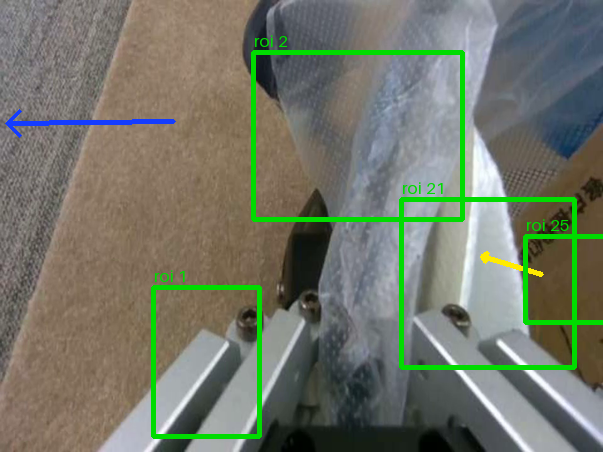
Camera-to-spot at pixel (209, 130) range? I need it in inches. 16.4
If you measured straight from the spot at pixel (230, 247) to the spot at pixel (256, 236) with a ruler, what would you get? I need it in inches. 1.3
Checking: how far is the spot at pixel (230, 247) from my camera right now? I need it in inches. 14.7
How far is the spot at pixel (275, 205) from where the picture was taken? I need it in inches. 15.5
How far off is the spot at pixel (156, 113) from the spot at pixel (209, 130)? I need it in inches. 2.9
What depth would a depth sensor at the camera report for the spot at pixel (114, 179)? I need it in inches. 14.9
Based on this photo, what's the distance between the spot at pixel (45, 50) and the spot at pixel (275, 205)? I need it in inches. 14.5
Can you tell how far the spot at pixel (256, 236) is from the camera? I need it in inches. 15.0
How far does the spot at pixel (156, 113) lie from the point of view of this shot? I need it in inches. 16.3
